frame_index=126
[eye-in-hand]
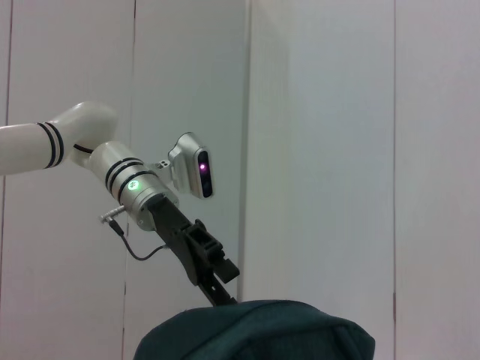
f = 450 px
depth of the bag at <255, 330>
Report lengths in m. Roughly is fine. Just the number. 0.36
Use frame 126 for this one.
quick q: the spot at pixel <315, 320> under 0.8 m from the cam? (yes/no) yes
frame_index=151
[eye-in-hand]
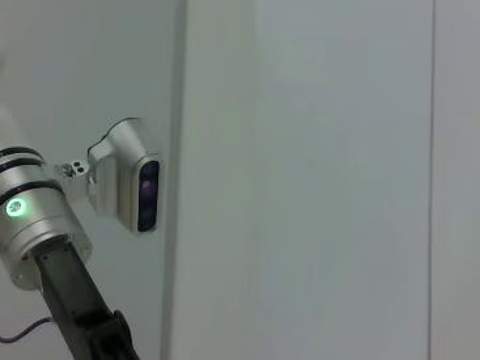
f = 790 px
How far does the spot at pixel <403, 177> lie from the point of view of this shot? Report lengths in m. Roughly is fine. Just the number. 0.80
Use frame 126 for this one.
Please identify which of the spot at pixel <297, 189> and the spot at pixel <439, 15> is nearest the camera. spot at pixel <439, 15>
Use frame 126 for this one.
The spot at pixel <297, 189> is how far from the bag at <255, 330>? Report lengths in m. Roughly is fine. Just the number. 0.70
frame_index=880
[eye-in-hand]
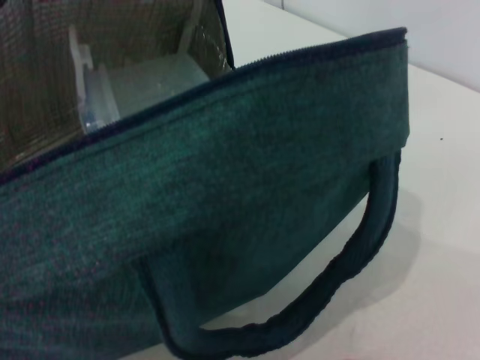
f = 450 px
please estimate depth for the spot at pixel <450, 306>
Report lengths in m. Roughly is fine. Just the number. 0.25
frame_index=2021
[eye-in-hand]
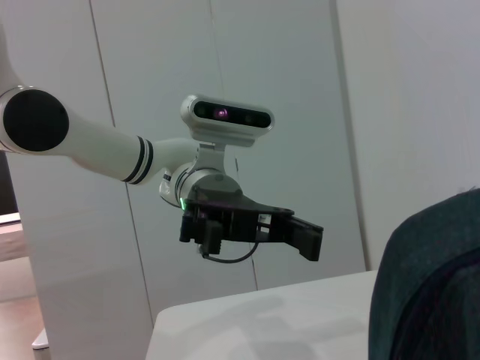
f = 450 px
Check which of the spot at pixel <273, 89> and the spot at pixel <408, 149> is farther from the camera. spot at pixel <273, 89>
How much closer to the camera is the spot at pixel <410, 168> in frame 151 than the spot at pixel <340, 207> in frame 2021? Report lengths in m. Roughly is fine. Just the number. 0.66
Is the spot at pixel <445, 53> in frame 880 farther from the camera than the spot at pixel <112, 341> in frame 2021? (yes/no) no
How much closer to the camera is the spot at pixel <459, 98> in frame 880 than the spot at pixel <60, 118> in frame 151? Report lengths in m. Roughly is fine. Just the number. 1.04
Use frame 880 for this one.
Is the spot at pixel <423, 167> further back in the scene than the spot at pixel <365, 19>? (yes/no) no
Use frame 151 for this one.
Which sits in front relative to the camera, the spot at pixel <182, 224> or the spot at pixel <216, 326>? spot at pixel <216, 326>
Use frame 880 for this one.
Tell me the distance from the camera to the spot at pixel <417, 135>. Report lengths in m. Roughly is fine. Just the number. 0.38
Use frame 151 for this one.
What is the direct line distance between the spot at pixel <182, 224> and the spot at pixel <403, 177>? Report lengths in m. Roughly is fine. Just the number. 0.70
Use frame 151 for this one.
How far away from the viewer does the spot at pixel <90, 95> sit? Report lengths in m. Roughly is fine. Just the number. 1.47
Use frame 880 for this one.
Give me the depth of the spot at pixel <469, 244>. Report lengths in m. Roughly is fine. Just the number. 0.28
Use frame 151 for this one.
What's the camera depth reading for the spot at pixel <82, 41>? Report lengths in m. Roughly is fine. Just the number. 1.46
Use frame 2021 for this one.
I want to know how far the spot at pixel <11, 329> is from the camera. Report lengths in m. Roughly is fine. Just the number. 2.84
